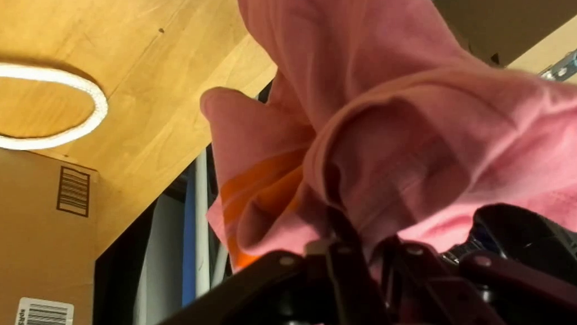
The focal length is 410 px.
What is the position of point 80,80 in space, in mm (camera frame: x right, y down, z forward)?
(-229, -90, 451)

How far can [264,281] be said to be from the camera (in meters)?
0.109

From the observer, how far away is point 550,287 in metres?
0.106

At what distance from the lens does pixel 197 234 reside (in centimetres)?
104.0

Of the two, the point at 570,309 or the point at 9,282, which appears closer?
the point at 570,309

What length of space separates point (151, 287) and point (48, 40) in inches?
39.47

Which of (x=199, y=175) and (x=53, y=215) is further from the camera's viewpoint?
(x=199, y=175)

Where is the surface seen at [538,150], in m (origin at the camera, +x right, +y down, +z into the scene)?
(0.080, -0.004, 0.134)

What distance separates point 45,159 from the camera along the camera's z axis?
52.6cm

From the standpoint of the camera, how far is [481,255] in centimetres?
12.2

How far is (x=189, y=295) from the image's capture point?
4.093 ft

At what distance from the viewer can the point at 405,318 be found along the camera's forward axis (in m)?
0.121

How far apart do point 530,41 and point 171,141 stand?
0.618 metres

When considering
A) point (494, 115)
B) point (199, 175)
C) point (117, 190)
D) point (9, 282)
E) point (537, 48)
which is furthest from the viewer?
point (199, 175)

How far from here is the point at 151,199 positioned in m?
0.645

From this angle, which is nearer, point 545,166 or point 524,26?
point 545,166

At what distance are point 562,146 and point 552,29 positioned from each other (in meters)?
0.692

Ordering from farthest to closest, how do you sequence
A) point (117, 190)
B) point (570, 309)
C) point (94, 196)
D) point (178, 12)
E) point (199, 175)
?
1. point (199, 175)
2. point (117, 190)
3. point (94, 196)
4. point (178, 12)
5. point (570, 309)

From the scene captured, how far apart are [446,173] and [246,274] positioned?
0.235 ft

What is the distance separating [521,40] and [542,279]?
0.741m

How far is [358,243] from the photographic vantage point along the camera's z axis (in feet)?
0.440

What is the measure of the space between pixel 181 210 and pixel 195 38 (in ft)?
4.305

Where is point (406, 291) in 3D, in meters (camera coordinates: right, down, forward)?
(0.034, 0.037, 0.117)
